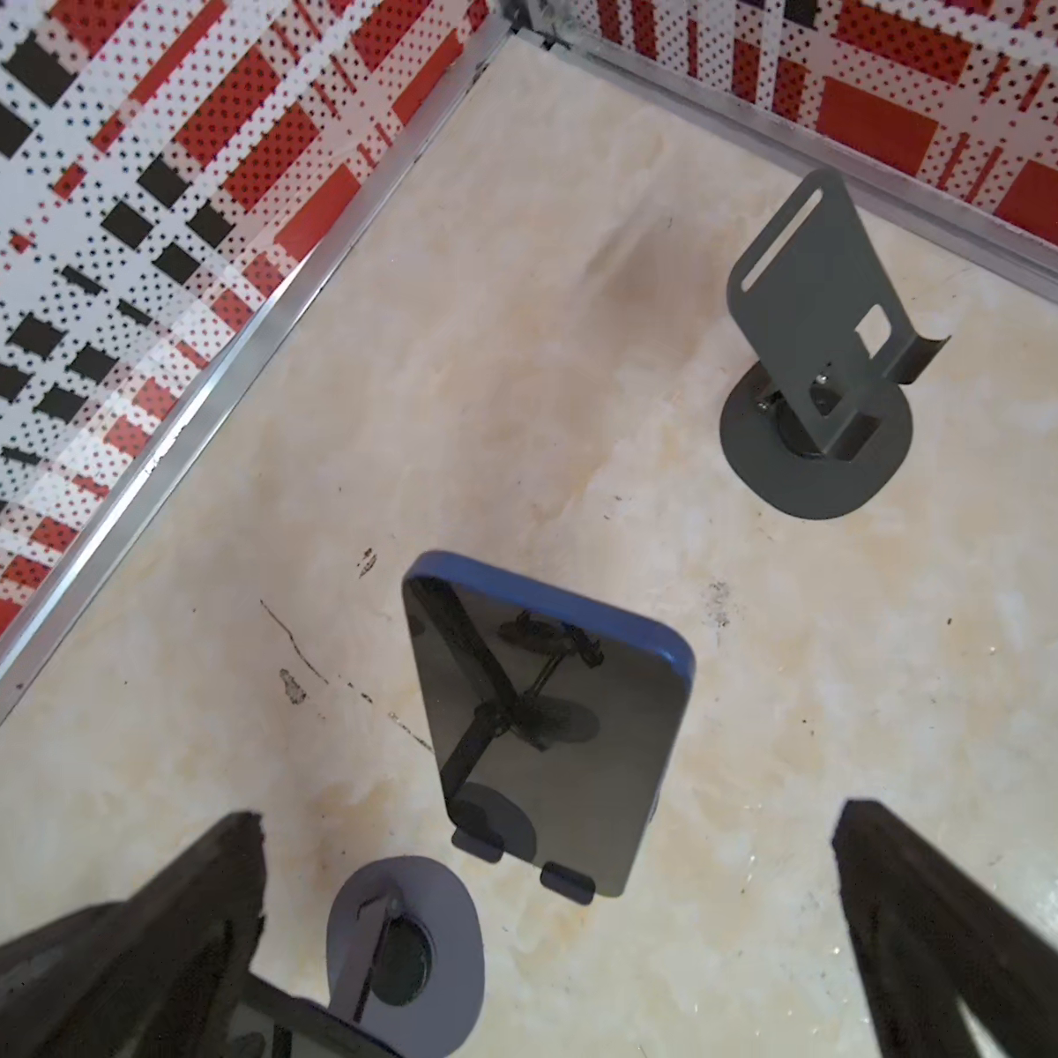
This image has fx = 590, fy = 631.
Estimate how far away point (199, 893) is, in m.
0.078
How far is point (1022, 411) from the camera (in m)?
0.272
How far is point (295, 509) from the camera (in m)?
0.351
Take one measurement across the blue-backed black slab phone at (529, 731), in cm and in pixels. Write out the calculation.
Real span ≈ 6.9 cm
Edges: (423, 695), (662, 776)
Span in pixels = sqrt((662 - 423)^2 + (776 - 695)^2) = 252 px
